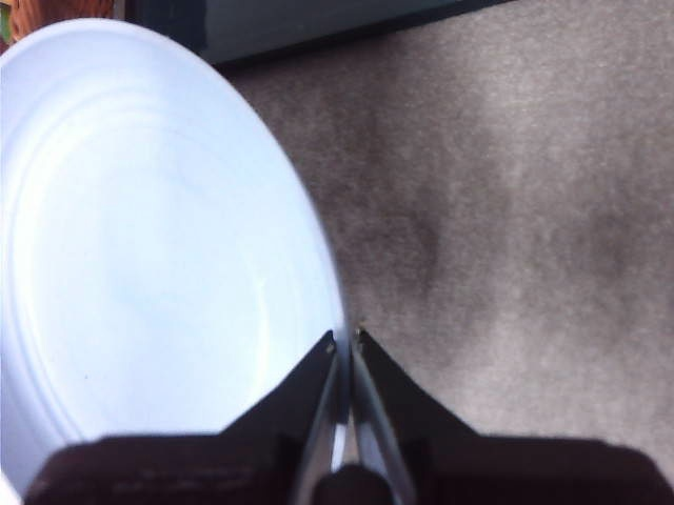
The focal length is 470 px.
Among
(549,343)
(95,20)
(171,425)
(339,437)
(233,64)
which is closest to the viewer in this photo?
(339,437)

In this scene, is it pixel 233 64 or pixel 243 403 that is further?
pixel 233 64

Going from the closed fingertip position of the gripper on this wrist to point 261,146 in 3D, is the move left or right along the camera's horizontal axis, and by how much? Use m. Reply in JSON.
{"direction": "left", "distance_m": 0.027}

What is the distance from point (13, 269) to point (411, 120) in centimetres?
17.6

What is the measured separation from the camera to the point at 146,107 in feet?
0.533

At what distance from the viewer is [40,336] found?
201 millimetres

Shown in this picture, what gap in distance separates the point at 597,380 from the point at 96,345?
0.190 metres

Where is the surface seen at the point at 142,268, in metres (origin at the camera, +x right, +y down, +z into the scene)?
(-0.078, 0.007, 0.184)

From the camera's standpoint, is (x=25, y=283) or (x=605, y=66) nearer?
(x=605, y=66)

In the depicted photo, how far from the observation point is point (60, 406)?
0.651 ft

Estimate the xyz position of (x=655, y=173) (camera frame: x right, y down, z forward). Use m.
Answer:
(0.095, -0.024, 0.147)

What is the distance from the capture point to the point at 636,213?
14.9 cm

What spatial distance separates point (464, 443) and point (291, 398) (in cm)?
4.2

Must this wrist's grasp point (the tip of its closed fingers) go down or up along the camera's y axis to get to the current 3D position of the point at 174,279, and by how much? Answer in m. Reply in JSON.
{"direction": "up", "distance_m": 0.019}

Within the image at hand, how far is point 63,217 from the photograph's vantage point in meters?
0.190

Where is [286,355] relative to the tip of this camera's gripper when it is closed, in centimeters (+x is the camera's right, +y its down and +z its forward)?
(-2.1, 0.6, 3.7)

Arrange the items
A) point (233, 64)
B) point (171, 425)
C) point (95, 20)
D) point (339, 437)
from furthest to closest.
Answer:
point (233, 64) > point (171, 425) > point (95, 20) > point (339, 437)

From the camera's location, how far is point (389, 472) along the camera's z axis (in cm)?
8.3

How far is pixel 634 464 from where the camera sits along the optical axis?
5.5cm

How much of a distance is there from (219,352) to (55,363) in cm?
8.1

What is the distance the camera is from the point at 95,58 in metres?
0.154

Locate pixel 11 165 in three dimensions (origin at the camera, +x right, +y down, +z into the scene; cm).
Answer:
(-12.8, -3.3, 18.2)

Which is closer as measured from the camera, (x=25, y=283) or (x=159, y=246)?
(x=159, y=246)

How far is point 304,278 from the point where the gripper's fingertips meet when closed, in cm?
3.9

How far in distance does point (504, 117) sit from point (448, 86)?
0.026m

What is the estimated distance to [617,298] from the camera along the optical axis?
5.98 inches

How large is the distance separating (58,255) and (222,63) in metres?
0.121
